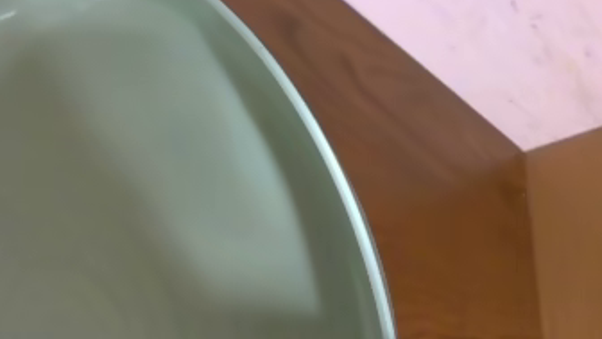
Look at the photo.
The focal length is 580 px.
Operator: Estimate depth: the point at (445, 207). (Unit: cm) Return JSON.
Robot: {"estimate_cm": 62.1}
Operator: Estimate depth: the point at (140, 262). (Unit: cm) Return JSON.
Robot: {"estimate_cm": 14.0}
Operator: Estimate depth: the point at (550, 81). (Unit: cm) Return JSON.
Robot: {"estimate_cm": 68.1}
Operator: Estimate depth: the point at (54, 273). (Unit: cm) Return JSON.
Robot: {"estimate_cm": 14.8}
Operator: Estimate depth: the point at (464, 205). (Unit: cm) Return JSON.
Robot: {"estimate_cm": 65.2}
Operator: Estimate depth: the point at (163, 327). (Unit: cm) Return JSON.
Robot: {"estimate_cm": 13.6}
